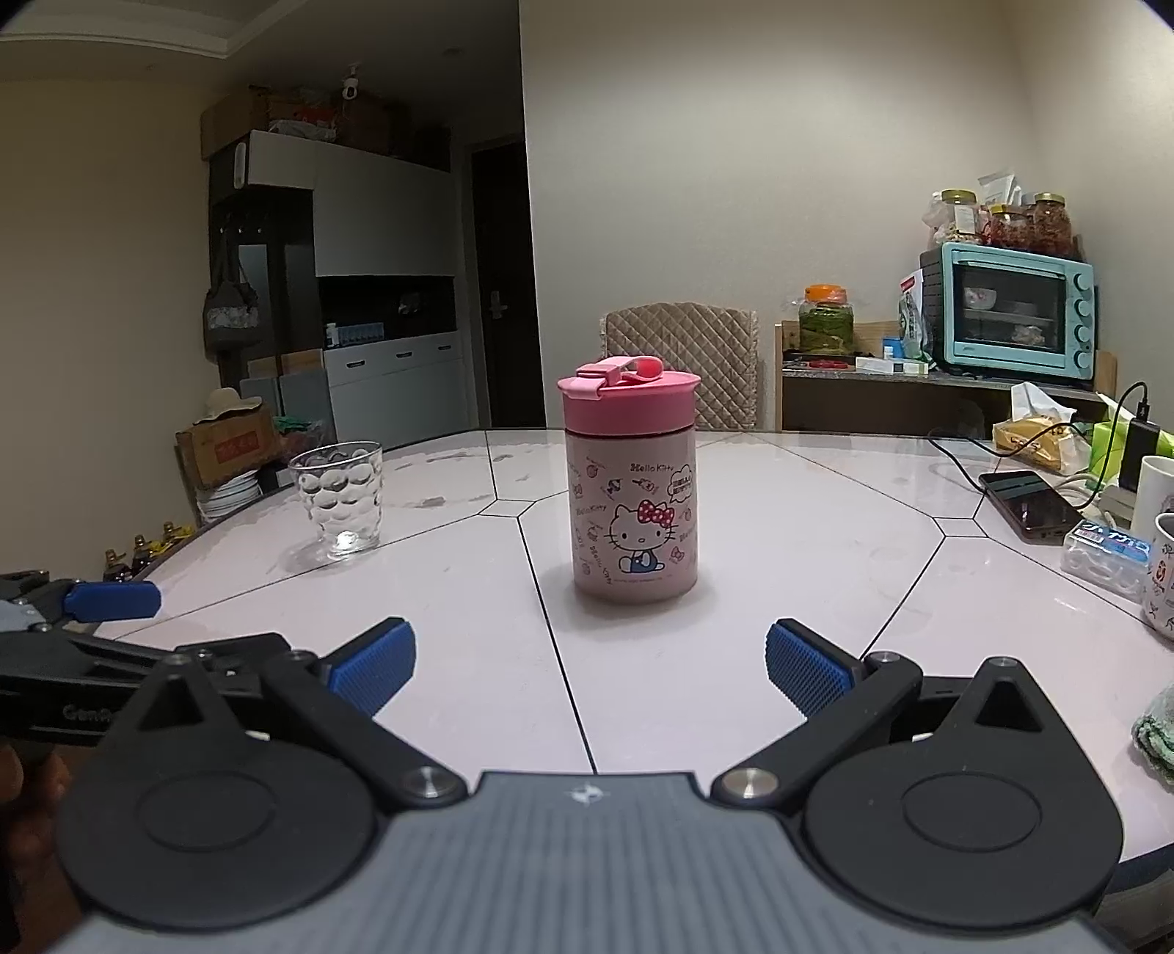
Prompt: Can you estimate how wide the Hello Kitty bottle actually is? (in mm)
Response: approximately 77 mm

Prompt: How much length does the Hello Kitty bottle have? (in mm)
Response: approximately 150 mm

Prompt: Which object lies further away from the lens, the Hello Kitty bottle or the teal oven?
Response: the teal oven

